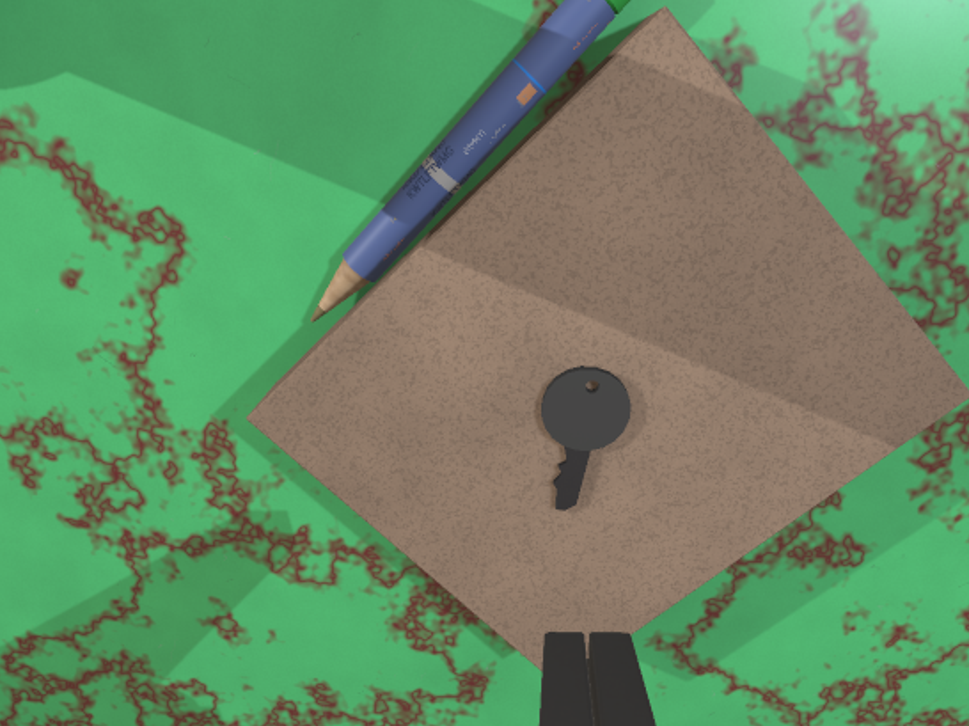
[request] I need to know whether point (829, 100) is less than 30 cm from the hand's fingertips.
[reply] yes
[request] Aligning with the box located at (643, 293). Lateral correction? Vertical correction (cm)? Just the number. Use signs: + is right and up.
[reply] (2.3, 2.1)
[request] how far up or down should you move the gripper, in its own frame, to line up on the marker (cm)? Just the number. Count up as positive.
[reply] 6.3
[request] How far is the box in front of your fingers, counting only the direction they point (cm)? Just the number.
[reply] 10.3
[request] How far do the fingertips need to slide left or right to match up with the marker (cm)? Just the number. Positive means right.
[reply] -2.0
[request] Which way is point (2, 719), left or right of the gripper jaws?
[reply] left
